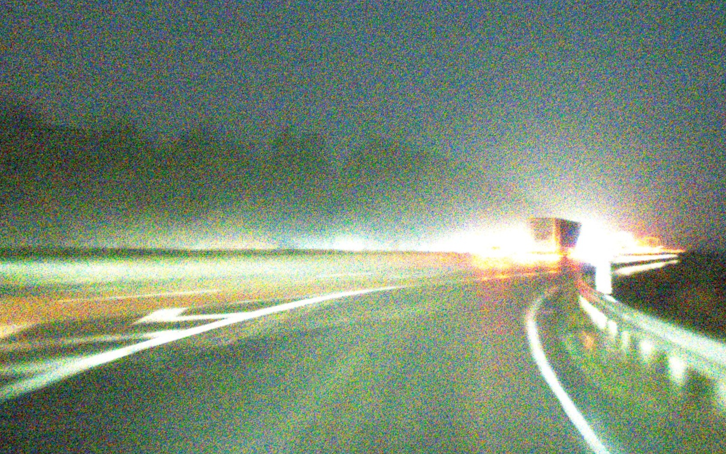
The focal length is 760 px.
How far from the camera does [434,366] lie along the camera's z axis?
30.2 ft

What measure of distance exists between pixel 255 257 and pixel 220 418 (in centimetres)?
3432

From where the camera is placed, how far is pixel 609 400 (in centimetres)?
773

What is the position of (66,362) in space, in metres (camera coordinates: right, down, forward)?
(-3.31, 1.45, 8.74)

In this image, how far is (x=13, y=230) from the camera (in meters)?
59.5

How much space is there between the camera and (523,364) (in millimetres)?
9632

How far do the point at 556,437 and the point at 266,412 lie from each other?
2441 mm

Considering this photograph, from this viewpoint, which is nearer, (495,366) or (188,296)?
(495,366)

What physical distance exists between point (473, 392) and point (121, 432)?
351 centimetres

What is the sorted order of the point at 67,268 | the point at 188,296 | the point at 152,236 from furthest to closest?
the point at 152,236, the point at 67,268, the point at 188,296

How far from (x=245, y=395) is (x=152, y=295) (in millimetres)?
14163

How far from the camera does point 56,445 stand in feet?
17.7

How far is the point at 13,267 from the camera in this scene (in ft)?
90.7

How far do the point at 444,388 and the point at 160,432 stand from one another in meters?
3.18

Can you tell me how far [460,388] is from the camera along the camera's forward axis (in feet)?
26.0

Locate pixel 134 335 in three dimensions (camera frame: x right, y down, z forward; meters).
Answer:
(-3.30, 1.50, 11.24)

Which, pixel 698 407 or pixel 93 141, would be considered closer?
pixel 698 407

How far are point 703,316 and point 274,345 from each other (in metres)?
12.1

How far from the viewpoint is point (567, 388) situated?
319 inches

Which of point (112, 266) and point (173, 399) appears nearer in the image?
point (173, 399)

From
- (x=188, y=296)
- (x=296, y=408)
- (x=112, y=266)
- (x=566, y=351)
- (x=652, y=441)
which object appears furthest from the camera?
(x=112, y=266)

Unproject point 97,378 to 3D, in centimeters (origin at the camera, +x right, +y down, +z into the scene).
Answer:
(-287, 156, 842)

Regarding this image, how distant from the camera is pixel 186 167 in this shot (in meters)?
80.6
